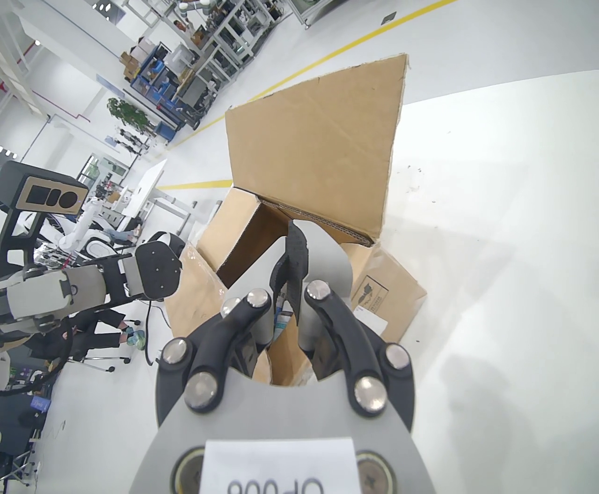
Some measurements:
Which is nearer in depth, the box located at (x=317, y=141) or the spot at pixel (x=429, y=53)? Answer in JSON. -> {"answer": "box located at (x=317, y=141)"}
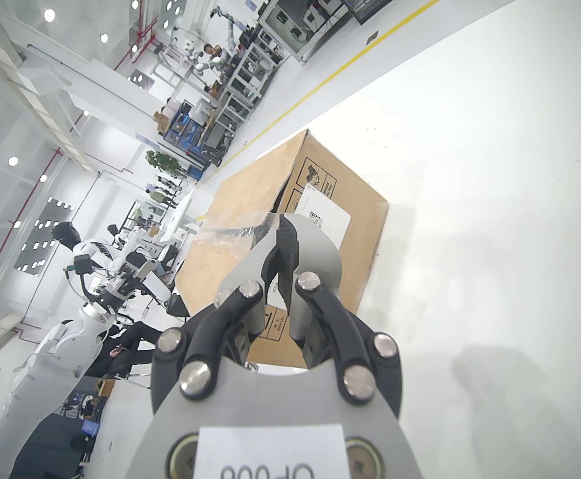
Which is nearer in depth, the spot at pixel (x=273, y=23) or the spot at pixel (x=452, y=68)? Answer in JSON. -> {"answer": "spot at pixel (x=452, y=68)"}
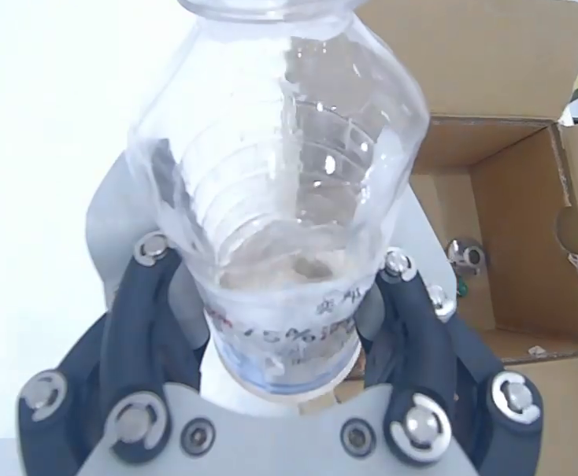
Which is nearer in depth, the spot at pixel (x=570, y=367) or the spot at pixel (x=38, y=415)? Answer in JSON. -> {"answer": "spot at pixel (x=38, y=415)"}
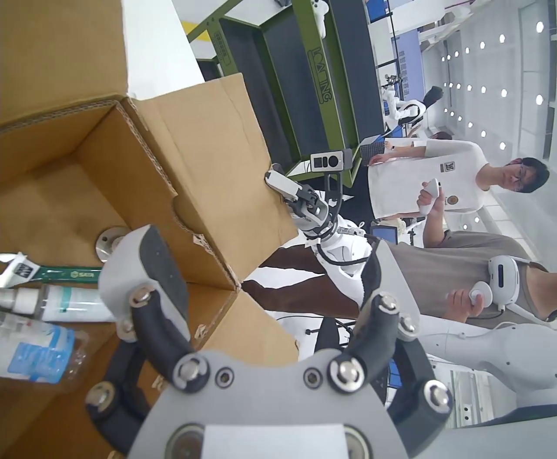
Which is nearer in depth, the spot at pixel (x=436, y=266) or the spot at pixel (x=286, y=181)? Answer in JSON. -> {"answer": "spot at pixel (x=286, y=181)"}
